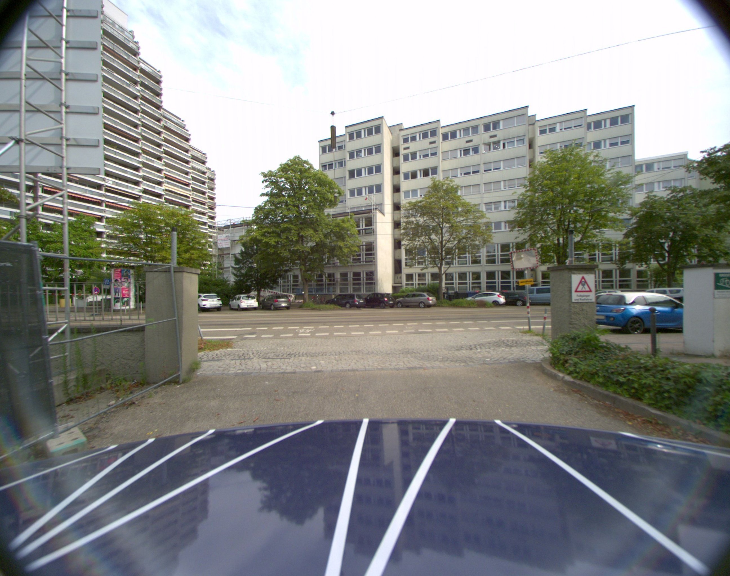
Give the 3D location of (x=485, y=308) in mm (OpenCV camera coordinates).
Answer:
(10812, 1548, 23193)

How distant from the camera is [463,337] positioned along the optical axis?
30.8 ft

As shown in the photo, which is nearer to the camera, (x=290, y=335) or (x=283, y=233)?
(x=290, y=335)

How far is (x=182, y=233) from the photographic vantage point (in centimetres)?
2431

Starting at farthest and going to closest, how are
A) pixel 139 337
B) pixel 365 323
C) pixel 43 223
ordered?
pixel 43 223 → pixel 365 323 → pixel 139 337

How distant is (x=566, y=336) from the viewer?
16.0 ft

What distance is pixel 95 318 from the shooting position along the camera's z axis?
427 centimetres

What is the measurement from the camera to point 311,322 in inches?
564

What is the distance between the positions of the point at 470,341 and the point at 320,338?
5585 millimetres

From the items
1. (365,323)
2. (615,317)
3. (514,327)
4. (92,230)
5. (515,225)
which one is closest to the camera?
(615,317)

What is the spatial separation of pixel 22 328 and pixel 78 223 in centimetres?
5005

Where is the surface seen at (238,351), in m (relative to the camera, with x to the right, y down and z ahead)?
(-3.98, 1.89, 7.98)

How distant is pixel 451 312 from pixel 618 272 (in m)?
32.3

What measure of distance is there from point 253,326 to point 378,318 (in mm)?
6921

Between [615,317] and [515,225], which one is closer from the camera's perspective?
[615,317]

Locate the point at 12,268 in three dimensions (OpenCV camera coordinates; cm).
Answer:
(-319, -21, 232)

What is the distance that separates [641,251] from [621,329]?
96.5 ft

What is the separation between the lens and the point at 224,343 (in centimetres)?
969

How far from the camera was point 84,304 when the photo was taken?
4.19 meters

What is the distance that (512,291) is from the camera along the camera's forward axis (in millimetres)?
31369

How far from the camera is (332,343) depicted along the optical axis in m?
9.08

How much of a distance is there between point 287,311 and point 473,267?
26.3m

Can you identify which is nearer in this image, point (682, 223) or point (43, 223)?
point (682, 223)
